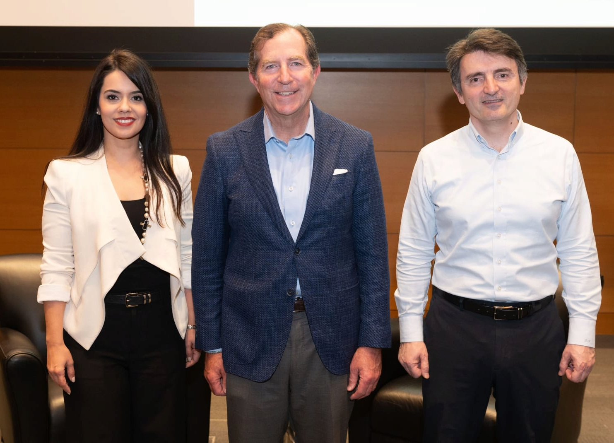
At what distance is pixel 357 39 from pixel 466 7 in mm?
733

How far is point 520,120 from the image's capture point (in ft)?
6.44

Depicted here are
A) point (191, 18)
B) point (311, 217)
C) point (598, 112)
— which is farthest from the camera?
point (598, 112)

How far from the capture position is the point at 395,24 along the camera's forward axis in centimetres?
381

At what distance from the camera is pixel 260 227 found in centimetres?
177

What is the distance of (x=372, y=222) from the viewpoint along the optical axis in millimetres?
1840

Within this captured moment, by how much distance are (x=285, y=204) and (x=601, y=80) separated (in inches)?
152

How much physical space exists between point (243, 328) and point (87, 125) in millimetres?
921

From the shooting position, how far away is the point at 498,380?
1882 mm

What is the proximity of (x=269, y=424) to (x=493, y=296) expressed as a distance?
0.84 m

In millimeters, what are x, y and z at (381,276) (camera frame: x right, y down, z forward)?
(245, 181, 1856)

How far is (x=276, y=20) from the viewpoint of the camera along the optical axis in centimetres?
382

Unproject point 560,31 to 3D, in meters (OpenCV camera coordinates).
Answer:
(1.69, -1.26, 3.77)

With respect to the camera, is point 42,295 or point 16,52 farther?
point 16,52

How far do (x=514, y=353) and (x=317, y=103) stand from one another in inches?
126

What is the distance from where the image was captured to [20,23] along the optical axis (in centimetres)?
379

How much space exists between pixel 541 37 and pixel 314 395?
121 inches

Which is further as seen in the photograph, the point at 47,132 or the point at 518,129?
the point at 47,132

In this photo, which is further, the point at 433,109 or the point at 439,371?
the point at 433,109

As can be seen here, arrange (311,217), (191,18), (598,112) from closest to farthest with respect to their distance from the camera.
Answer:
(311,217)
(191,18)
(598,112)

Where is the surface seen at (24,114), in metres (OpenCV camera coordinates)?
(-2.32, -0.88, 4.67)

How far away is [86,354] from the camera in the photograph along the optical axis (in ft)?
6.10

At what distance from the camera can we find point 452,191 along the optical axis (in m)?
1.95
